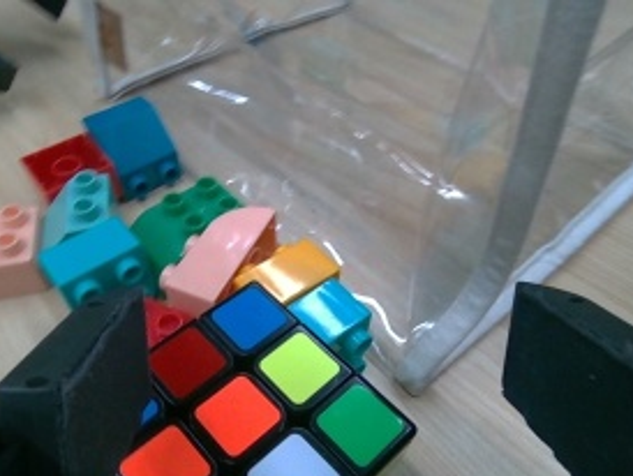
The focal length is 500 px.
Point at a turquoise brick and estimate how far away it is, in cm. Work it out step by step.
Location: (95, 262)
Opposite edges: (60, 290), (141, 251)
Size in pixels = sqrt((141 - 60)^2 + (290 - 251)^2) = 90 px
Physical size ≈ 3.0 cm
Distance from the camera = focal length * physical size / size in pixels = 500 * 3.0 / 90 = 16.7 cm
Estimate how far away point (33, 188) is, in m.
0.247
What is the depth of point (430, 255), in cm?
21.7
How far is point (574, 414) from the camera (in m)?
0.078
